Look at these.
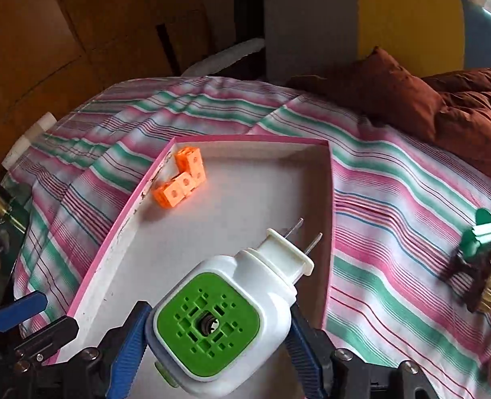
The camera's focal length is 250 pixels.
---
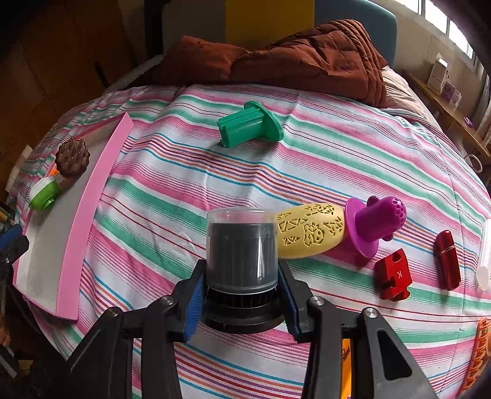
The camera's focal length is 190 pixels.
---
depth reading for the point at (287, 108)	24.5 centimetres
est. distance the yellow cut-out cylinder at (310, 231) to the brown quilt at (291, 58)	30.0 centimetres
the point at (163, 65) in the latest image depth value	27.7 centimetres
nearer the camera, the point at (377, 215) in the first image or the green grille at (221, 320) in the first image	the green grille at (221, 320) in the first image
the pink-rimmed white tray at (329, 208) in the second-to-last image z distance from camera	19.7 centimetres
